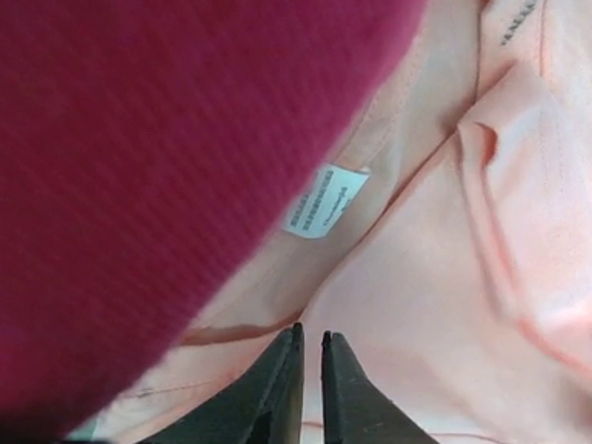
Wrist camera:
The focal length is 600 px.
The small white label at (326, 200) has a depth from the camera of 18.7 cm.
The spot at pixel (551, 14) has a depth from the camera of 18.7 cm.
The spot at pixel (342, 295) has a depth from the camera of 21.0 cm.
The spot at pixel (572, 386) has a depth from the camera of 25.4 cm.
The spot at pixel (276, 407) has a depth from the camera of 9.7 cm.
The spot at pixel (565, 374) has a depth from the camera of 25.0 cm.
